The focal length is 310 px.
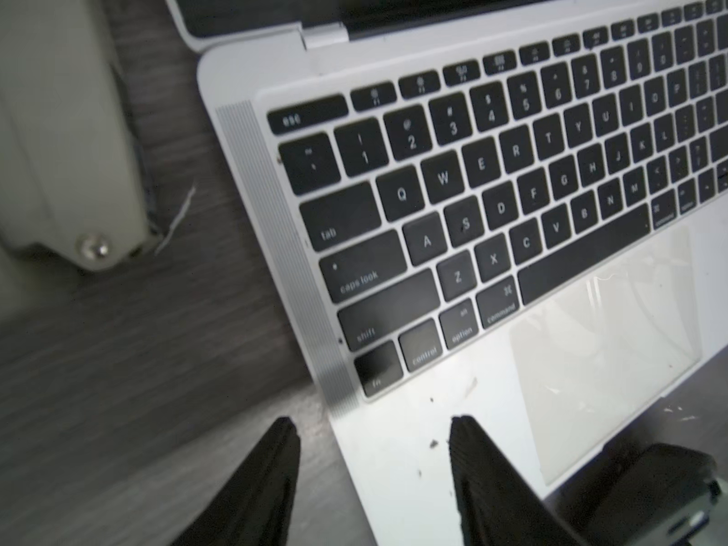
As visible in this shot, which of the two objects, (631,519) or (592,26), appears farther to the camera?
(631,519)

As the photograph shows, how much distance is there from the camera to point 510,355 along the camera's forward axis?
0.14 meters

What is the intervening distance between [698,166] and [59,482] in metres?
0.32

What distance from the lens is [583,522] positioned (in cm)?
18.0

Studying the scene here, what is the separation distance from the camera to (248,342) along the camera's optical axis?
0.10 meters

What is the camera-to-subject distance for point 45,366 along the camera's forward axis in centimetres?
8.8

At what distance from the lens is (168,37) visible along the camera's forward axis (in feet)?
0.28

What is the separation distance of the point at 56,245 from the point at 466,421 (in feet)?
0.36

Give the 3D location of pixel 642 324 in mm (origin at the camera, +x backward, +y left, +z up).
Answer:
(-171, -159, -27)

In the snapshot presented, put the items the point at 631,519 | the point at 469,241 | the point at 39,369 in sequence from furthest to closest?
the point at 631,519 → the point at 469,241 → the point at 39,369

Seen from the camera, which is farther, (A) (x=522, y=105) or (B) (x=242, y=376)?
(A) (x=522, y=105)

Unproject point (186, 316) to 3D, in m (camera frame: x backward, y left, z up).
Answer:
(-0.097, 0.056, -0.013)

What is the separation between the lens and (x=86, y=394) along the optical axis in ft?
0.30

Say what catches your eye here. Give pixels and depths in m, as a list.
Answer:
- laptop (396, 473): 0.126 m

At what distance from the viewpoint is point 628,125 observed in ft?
0.48

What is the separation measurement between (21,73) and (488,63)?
137 mm

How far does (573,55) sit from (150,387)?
0.20 m

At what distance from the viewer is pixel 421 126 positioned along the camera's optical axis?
4.38 inches
